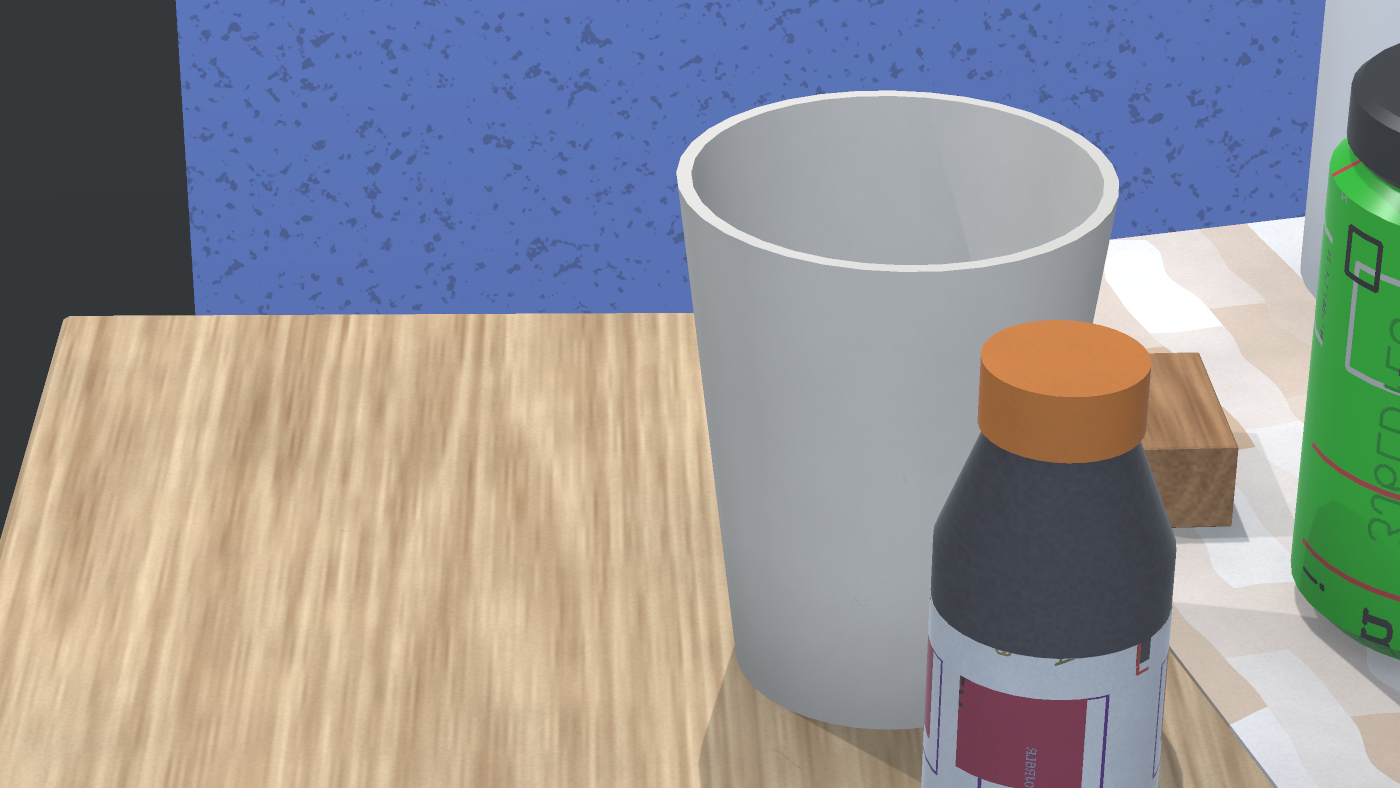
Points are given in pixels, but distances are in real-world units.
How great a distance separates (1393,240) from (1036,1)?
551 mm

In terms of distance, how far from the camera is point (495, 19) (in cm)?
126.3

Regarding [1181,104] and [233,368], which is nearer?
[233,368]

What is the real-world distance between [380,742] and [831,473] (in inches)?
4.38

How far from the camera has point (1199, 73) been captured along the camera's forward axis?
4.201ft

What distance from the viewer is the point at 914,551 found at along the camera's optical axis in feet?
2.364

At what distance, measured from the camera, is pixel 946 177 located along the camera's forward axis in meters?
0.763

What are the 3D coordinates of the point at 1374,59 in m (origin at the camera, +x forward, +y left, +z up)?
(0.749, -0.141, 0.070)

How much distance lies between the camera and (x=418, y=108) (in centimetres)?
127.8

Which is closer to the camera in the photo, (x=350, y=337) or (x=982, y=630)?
(x=982, y=630)

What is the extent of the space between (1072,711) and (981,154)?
159 millimetres

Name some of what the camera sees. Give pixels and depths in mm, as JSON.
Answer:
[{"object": "bottle", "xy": [1051, 574], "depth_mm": 630}]

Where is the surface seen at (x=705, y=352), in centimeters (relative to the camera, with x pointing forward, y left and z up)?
(72.6, -0.1, 0.8)

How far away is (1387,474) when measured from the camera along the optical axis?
2.452 feet

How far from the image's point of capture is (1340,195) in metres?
0.740

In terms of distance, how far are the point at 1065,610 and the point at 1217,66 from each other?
677mm

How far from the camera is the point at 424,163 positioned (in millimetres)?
1288
